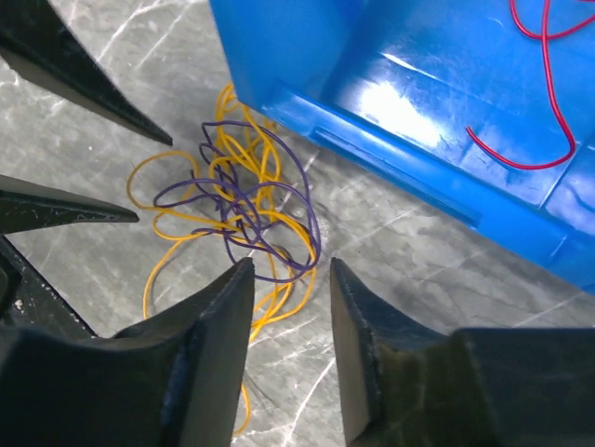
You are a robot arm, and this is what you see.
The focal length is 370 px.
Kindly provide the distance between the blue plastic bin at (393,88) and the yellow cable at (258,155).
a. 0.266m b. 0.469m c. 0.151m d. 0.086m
d.
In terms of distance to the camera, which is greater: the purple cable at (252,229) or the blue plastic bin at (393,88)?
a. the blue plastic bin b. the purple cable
b.
